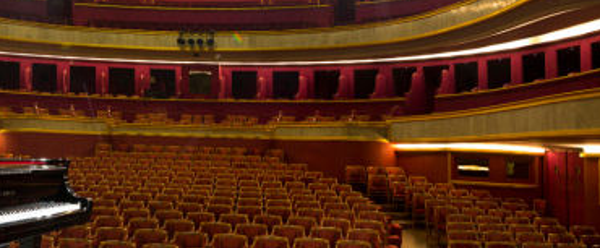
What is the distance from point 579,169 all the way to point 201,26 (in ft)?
32.4

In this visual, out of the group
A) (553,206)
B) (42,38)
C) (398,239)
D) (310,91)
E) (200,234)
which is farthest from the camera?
(310,91)

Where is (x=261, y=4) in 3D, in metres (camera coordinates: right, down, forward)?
(-1.14, -3.40, 17.31)

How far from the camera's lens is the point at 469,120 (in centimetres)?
1059

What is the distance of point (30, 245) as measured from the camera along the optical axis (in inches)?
102

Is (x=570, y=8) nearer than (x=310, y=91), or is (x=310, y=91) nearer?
(x=570, y=8)

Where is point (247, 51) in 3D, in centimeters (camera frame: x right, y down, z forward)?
(-138, -185, 1539)

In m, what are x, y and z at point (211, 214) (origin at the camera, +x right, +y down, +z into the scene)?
(-1.06, 1.07, 7.09)

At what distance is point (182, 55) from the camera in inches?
605

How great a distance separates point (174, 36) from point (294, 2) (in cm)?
406

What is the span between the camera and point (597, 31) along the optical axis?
12.3 meters

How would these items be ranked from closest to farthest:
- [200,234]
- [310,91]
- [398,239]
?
[200,234] < [398,239] < [310,91]

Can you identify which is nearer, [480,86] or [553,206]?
[553,206]

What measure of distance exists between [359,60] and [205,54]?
3.96m

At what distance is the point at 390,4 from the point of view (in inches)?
653

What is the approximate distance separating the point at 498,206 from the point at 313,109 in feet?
24.1

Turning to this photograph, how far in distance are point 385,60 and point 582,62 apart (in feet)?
16.0

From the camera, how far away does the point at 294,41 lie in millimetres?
15334

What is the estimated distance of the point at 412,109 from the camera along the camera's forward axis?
1531 centimetres

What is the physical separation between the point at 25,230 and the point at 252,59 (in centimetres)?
1355

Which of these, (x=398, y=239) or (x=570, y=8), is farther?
(x=570, y=8)

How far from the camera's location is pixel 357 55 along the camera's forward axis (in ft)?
49.9

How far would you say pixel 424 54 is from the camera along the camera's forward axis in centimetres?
1516
